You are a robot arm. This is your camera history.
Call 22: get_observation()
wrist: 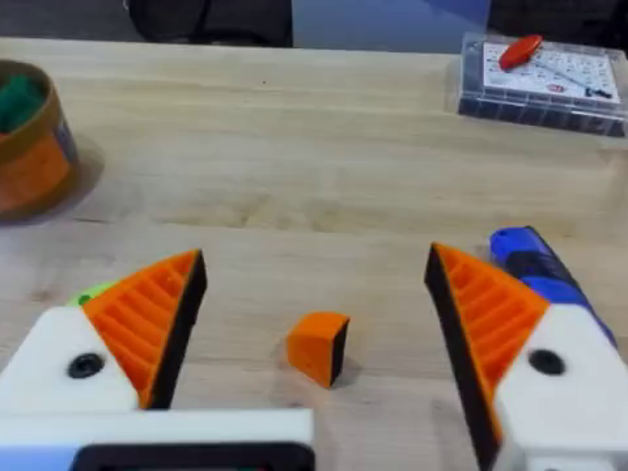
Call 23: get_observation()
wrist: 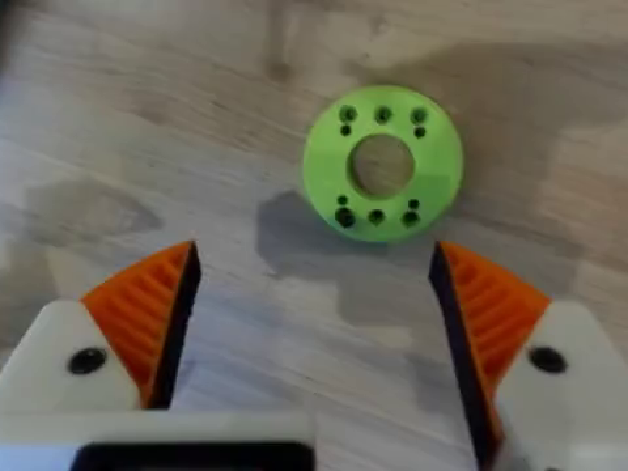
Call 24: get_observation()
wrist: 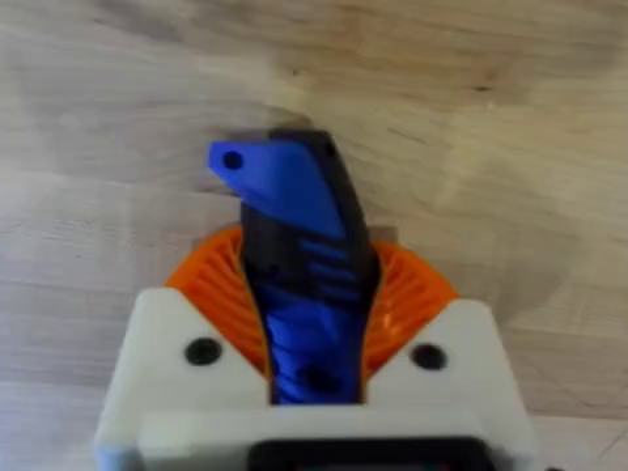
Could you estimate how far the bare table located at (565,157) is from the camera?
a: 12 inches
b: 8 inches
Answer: b
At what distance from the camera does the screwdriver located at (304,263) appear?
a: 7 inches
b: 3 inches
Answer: a
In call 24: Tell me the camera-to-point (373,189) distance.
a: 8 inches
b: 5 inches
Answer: a
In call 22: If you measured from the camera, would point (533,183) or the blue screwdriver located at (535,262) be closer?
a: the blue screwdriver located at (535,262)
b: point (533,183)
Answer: a
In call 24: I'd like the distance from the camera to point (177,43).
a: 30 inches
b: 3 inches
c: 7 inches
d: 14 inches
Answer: c
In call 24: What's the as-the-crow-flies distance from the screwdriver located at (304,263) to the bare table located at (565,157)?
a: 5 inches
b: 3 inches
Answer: a
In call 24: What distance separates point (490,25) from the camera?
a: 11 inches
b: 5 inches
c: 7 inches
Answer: c
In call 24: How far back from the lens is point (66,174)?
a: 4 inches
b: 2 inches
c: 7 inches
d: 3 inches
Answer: c
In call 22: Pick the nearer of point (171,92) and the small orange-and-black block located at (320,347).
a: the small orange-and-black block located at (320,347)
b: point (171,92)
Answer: a
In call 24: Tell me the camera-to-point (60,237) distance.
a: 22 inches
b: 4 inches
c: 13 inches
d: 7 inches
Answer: d
